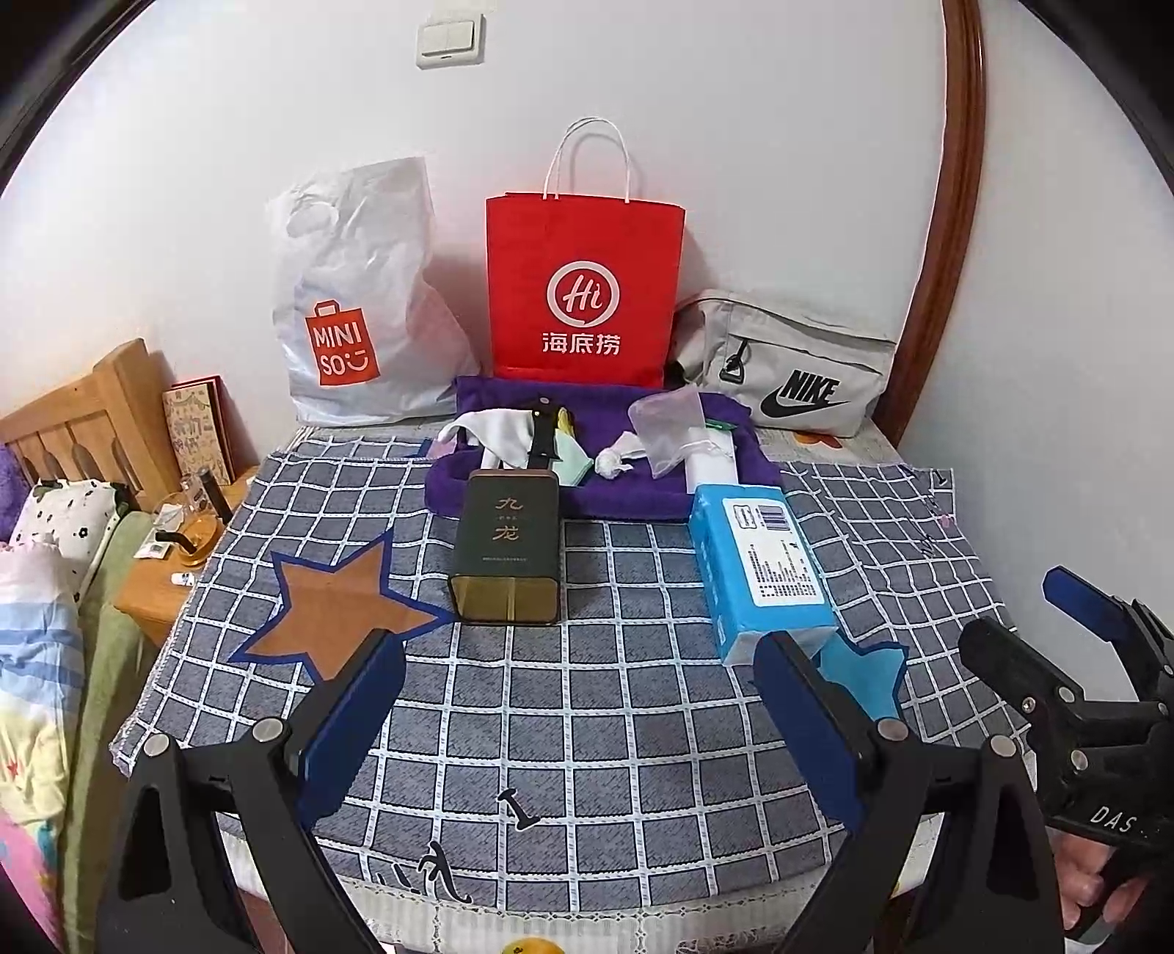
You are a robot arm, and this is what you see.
**Question:** Suppose the white plastic bag at (376, 349) exactly fills one box and the dark green book exactly fills another. Which box holds the white plastic bag at (376, 349), the bigger box or the smaller box?
(1) the smaller box (2) the bigger box
**Answer:** (2) the bigger box

**Question:** In a smallest-to-largest lineup, would putting the white plastic bag at (376, 349) after the dark green book be a mistake?
(1) yes (2) no
**Answer:** (2) no

